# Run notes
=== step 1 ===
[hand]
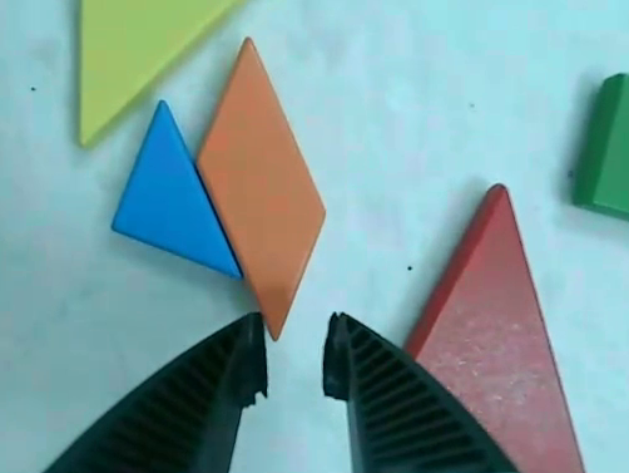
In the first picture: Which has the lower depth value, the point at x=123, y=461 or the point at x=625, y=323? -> point at x=123, y=461
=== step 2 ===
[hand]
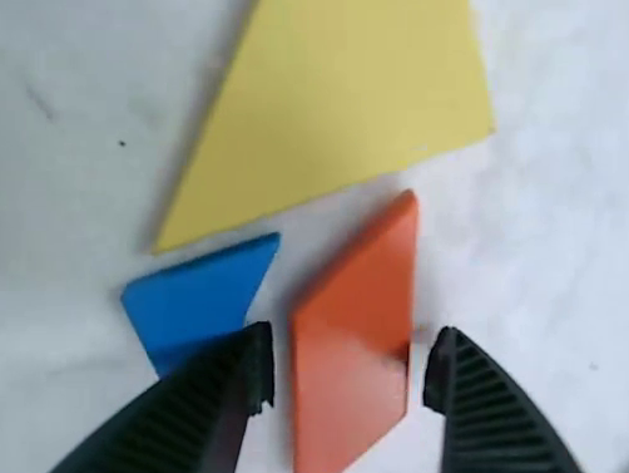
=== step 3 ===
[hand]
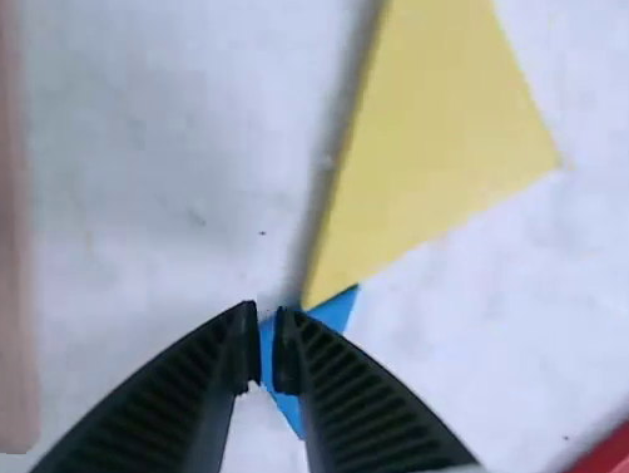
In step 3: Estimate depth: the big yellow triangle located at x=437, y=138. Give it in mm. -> 120
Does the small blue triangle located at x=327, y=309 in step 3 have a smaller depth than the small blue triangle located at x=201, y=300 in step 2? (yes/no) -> no
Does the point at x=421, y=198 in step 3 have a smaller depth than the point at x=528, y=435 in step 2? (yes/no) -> no
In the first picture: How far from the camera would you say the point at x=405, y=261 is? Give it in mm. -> 145
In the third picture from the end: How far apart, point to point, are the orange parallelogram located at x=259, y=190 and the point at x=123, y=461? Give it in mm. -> 71
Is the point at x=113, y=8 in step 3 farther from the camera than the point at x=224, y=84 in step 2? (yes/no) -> yes
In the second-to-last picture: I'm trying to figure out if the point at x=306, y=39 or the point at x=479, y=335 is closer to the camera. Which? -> point at x=306, y=39
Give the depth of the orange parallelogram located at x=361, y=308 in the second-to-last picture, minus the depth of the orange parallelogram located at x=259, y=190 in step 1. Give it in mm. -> -26
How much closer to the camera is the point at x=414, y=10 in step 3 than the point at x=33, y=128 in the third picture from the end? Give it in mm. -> 25
